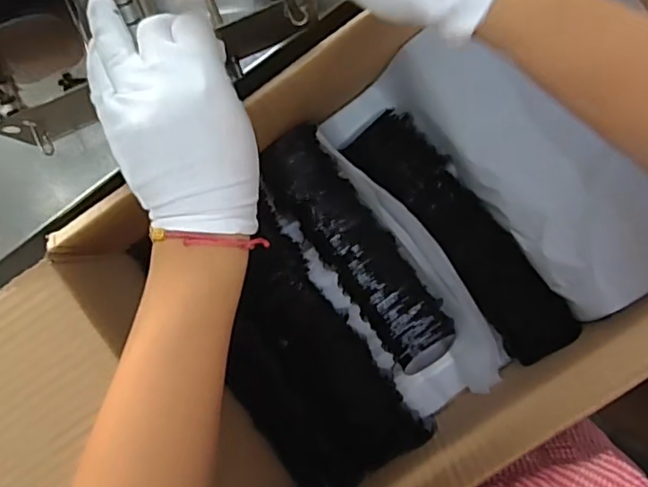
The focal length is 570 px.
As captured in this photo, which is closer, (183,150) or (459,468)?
(183,150)

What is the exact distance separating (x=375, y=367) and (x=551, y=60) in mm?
287

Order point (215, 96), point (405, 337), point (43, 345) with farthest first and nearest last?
point (405, 337) → point (43, 345) → point (215, 96)

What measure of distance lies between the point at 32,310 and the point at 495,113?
1.189 feet

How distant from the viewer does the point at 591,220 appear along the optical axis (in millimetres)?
444

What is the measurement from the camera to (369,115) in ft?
1.714

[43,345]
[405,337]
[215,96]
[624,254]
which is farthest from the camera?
[405,337]

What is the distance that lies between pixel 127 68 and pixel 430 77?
0.245m

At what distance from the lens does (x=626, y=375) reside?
36.5 centimetres

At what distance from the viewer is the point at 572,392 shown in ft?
1.244

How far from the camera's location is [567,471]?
0.338 m

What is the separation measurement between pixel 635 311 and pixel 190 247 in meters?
0.335

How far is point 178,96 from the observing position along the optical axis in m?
0.301

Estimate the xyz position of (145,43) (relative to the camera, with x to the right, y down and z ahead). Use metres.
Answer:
(-0.097, -0.109, 0.313)

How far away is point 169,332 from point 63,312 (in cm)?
10.4

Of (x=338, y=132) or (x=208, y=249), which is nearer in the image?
(x=208, y=249)

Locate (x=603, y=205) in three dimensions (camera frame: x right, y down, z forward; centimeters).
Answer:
(21.5, -2.9, 44.2)

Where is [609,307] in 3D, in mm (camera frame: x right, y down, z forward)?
(220, 49, 443)

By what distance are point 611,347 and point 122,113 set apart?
343 millimetres

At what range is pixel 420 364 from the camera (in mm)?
517

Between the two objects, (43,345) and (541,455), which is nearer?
(43,345)

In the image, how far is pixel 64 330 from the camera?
366 mm

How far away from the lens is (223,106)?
0.307 meters
